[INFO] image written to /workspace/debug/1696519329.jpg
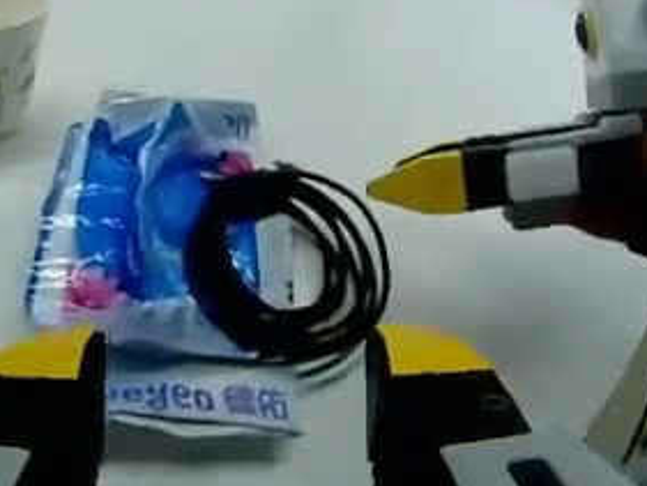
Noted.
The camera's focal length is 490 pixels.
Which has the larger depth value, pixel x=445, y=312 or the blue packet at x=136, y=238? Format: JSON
{"result": "pixel x=445, y=312"}
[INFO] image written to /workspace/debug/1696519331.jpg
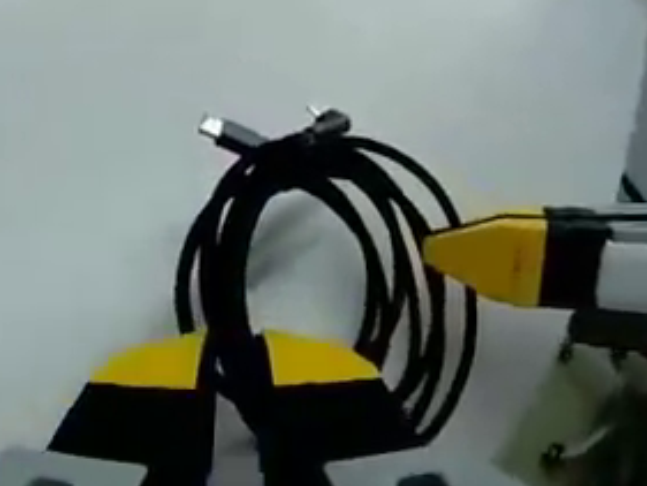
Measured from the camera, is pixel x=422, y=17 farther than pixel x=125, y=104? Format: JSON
{"result": true}
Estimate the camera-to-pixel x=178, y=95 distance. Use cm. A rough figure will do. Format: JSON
{"result_cm": 21}
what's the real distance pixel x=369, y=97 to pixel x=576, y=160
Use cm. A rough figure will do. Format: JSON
{"result_cm": 20}
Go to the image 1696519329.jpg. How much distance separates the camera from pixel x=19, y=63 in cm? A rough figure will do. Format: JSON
{"result_cm": 22}
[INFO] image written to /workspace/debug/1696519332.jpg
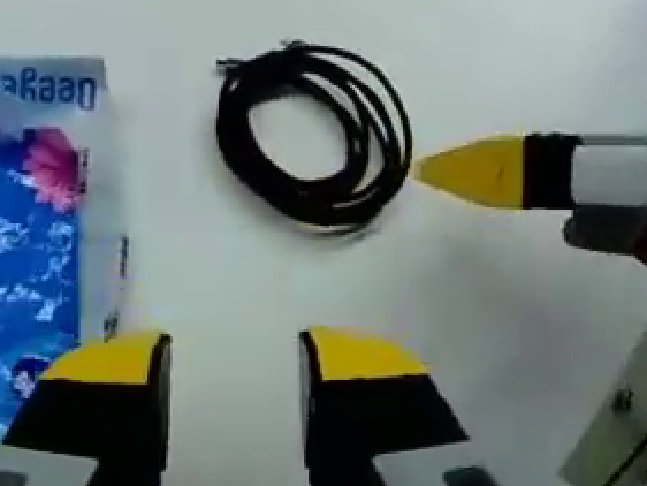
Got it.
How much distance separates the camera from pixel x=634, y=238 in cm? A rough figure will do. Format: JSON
{"result_cm": 17}
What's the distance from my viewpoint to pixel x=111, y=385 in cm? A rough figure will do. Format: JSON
{"result_cm": 9}
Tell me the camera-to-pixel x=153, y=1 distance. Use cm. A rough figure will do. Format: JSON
{"result_cm": 28}
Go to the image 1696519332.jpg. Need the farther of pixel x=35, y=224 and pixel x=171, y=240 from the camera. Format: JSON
{"result": "pixel x=171, y=240"}
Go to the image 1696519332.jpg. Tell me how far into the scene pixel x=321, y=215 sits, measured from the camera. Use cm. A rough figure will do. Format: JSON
{"result_cm": 24}
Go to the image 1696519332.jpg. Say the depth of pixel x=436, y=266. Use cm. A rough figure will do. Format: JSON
{"result_cm": 26}
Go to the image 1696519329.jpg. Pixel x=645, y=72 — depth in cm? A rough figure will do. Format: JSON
{"result_cm": 18}
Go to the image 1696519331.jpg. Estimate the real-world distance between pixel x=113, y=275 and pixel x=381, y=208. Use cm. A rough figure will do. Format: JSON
{"result_cm": 10}
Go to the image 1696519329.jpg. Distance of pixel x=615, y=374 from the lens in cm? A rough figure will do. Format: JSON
{"result_cm": 30}
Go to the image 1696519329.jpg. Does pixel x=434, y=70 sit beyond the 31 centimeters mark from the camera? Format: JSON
{"result": true}
